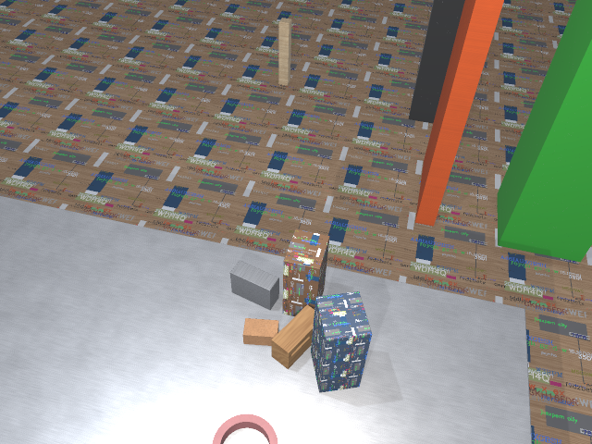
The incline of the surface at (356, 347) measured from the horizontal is 90°.
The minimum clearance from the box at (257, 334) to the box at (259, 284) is 4.1 centimetres.
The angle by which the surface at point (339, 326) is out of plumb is 90°.
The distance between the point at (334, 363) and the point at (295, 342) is 9.2 centimetres.
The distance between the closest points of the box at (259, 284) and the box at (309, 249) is 1.7 centimetres.
